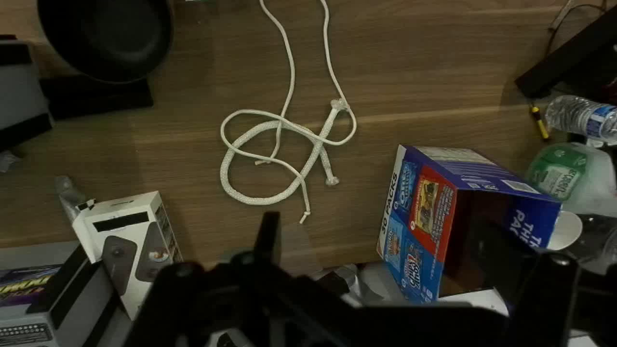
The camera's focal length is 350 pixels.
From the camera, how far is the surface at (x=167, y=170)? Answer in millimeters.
647mm
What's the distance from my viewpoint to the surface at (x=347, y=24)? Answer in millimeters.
590mm
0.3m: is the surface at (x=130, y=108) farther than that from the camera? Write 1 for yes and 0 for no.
1
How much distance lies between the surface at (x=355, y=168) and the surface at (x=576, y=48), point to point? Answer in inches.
16.2in
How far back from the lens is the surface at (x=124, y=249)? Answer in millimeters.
627mm
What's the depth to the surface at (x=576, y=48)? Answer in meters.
0.579m
